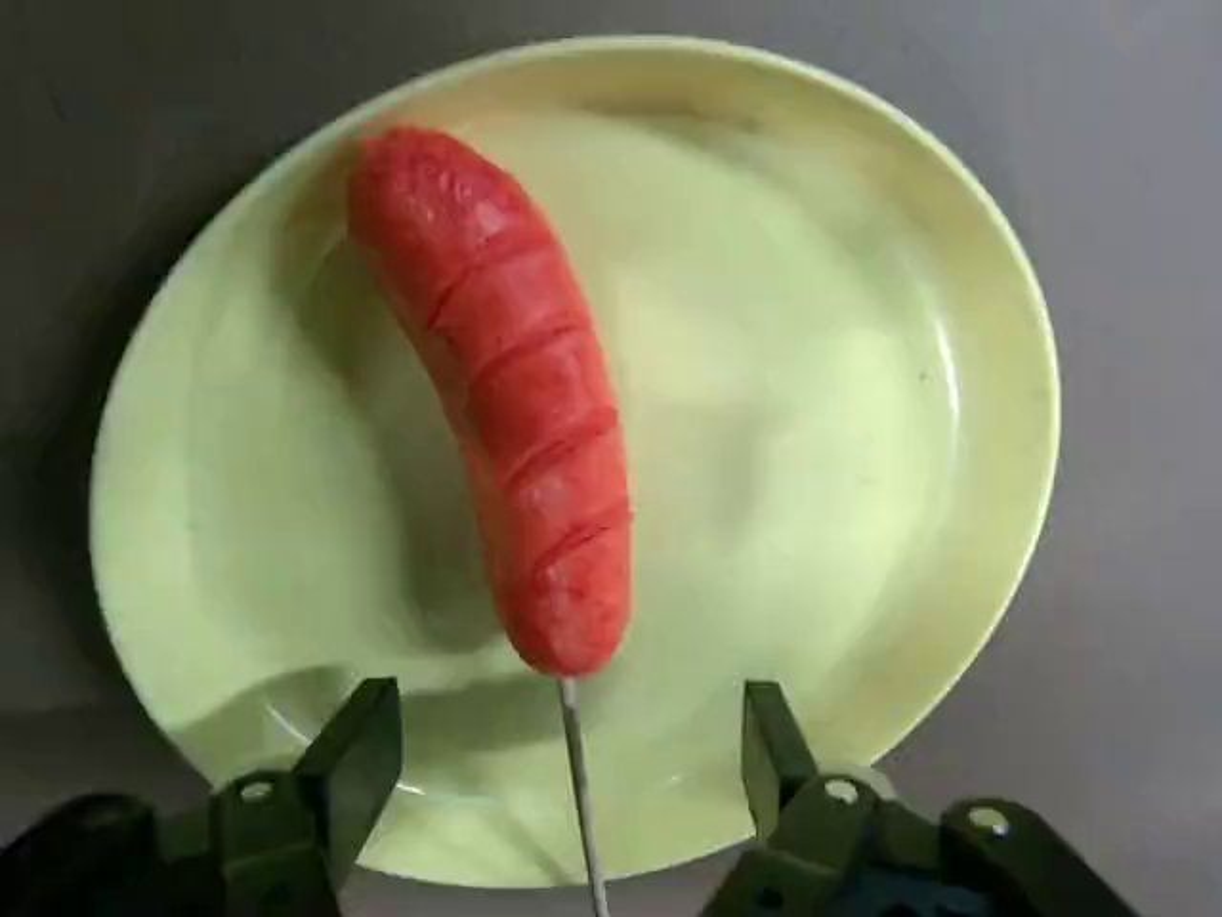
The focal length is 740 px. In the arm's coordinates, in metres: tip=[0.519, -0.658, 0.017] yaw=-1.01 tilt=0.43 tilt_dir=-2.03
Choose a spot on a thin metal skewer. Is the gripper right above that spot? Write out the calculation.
Thin metal skewer: pixel (577, 784)
Going straight down, the gripper lands at: (575, 709)
Offset right in the picture ≈ -0.001 m
Offset up in the picture ≈ -0.020 m
Picture right, in the arm's axes = (cos(yaw), sin(yaw)) = (cos(-1.01), sin(-1.01)) = (0.532, -0.847)
Picture up, in the arm's axes = (-sin(yaw), cos(yaw)) = (0.847, 0.532)
Move = offset right * picture right + offset up * picture up = -0.001 * (0.532, -0.847) + (-0.020) * (0.847, 0.532) = (-0.017, -0.010) m
New position = tip + move = (0.519, -0.658) + (-0.017, -0.010) = (0.502, -0.668) m
Distance to move = sqrt((-0.017)^2 + (-0.010)^2) = 0.01972 m
Lined up (within 0.02 m)? 0.01972 < 0.02, so yes
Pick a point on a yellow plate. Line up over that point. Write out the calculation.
Yellow plate: pixel (800, 419)
Going straight down, the gripper lands at: (575, 709)
Offset right in the picture ≈ 0.055 m
Offset up in the picture ≈ 0.052 m
Picture right, in the arm's axes = (cos(yaw), sin(yaw)) = (cos(-1.01), sin(-1.01)) = (0.532, -0.847)
Picture up, in the arm's axes = (-sin(yaw), cos(yaw)) = (0.847, 0.532)
Move = offset right * picture right + offset up * picture up = 0.055 * (0.532, -0.847) + 0.052 * (0.847, 0.532) = (0.073, -0.019) m
New position = tip + move = (0.519, -0.658) + (0.073, -0.019) = (0.592, -0.677) m
Distance to move = sqrt(0.073^2 + (-0.019)^2) = 0.075 m
Lined up before the move (within 0.02 m)? 0.075 >= 0.02, so no
